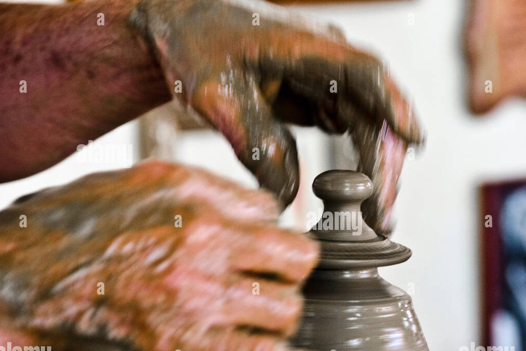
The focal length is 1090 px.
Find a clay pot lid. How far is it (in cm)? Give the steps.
Location: (349, 224)
Edge pixels: (325, 171), (368, 266)
Span in the image = √((368 − 325)² + (266 − 171)²) = 104 px
Physical span ≈ 5.5 cm
Distance = focal length × physical span / span in the image = 1090 × 5.5 / 104 = 57.6 cm
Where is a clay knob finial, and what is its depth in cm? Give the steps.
Location: (342, 206)
Edge pixels: (340, 170), (344, 240)
Span in the image = √((344 − 340)² + (240 − 170)²) = 70 px
Physical span ≈ 3.8 cm
Distance = focal length × physical span / span in the image = 1090 × 3.8 / 70 = 59.2 cm
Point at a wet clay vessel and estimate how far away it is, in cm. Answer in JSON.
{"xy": [353, 342], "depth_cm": 55.4}
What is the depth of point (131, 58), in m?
0.594
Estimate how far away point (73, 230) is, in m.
0.498
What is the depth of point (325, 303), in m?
0.564
